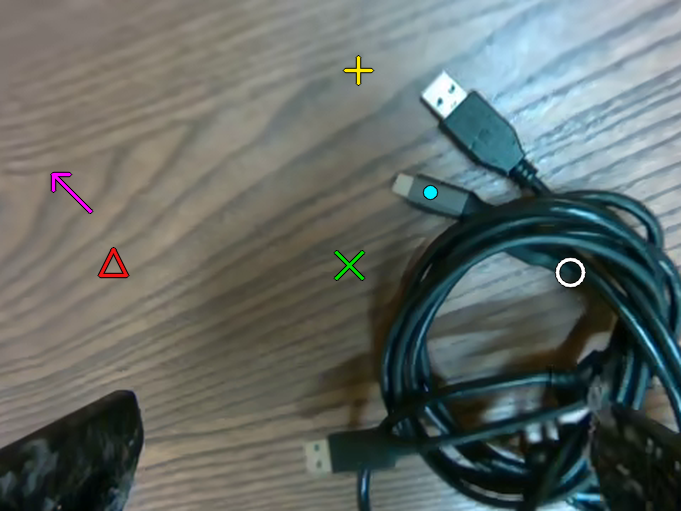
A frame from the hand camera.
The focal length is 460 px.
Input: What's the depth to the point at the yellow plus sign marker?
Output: Roughly 6.6 in from the viewpoint.
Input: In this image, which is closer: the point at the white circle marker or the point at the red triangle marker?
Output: Pretty sure it's the point at the white circle marker.
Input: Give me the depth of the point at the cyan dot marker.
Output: 6.5 in or so.
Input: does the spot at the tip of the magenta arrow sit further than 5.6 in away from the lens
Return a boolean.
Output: true
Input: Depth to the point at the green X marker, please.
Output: Around 7.1 in.
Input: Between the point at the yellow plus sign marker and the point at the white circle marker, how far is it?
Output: They're about 4.1 in apart.
